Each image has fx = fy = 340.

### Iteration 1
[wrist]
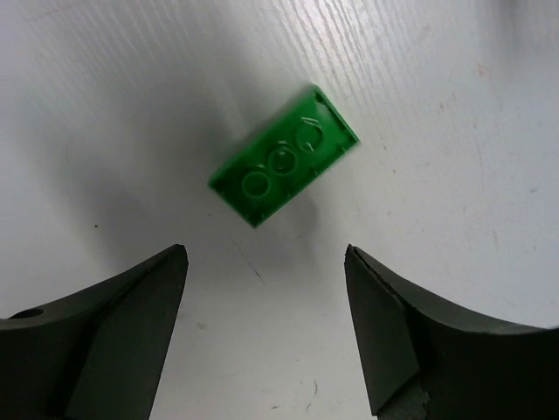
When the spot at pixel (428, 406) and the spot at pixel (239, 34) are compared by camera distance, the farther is the spot at pixel (239, 34).
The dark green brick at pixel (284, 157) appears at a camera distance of 16 centimetres.
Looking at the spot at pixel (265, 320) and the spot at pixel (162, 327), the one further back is the spot at pixel (265, 320).

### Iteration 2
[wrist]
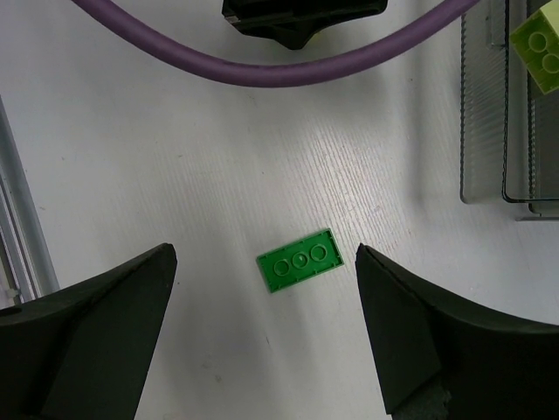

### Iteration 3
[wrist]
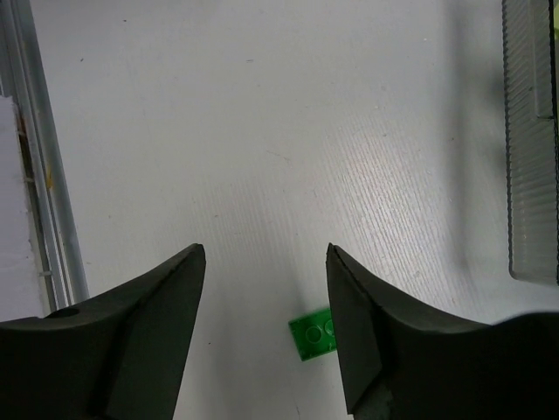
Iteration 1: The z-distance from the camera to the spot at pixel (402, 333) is 8 centimetres.
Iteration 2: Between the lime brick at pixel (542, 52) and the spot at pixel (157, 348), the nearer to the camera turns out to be the lime brick at pixel (542, 52).
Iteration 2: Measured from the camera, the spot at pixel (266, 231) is 29 centimetres away.
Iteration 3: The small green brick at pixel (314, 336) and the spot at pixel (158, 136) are 22 centimetres apart.
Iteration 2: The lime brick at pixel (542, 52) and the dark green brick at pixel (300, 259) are 22 centimetres apart.
